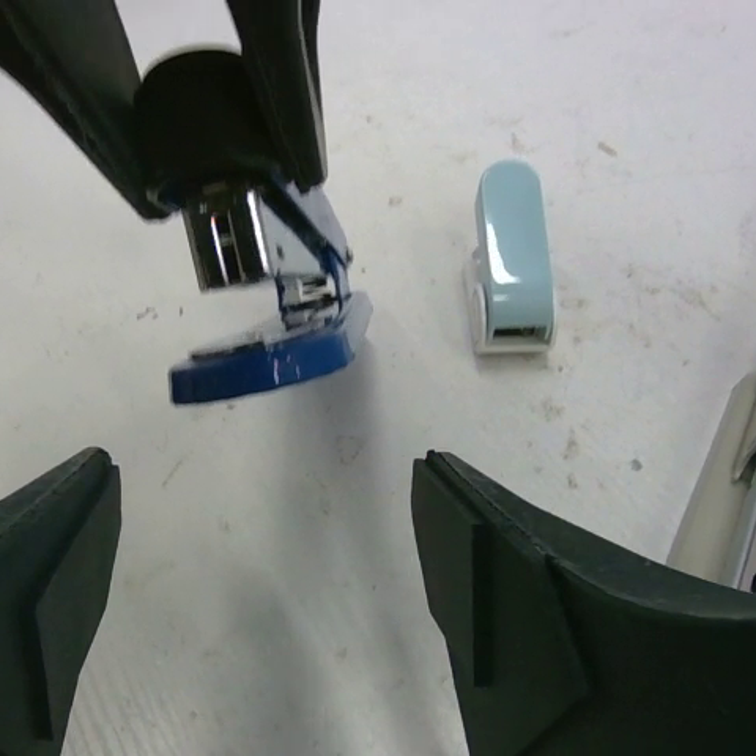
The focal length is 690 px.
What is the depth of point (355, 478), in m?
0.236
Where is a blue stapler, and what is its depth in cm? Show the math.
Location: (506, 274)
Edge pixels: (504, 161), (512, 351)
Span in the image = sqrt((512 - 504)^2 + (351 - 161)^2) = 190 px
Physical span ≈ 7.1 cm
Depth = focal length * physical span / span in the image = 690 * 7.1 / 190 = 25.8 cm
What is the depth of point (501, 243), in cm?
24.4
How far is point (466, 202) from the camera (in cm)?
32.3
